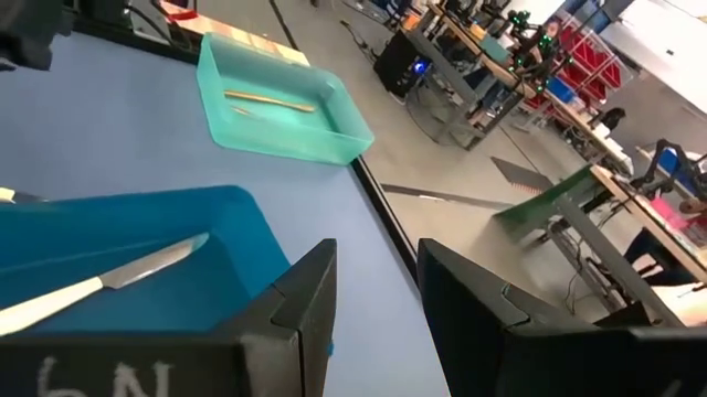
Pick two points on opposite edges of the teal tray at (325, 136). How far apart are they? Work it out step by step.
Actual span ≈ 27.5 cm
Edges: (199, 83), (372, 142)
Span in the image = √((372 − 199)² + (142 − 83)²) = 183 px
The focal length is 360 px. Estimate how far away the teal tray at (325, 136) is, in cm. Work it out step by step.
Depth = focal length × actual span ÷ span in the image = 360 × 27.5 ÷ 183 = 54.1 cm
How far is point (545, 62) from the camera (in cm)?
334.2
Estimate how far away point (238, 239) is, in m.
0.372
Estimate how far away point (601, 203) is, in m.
2.937
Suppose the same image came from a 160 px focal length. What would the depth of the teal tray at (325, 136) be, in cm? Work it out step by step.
Depth = focal length × actual span ÷ span in the image = 160 × 27.5 ÷ 183 = 24.0 cm
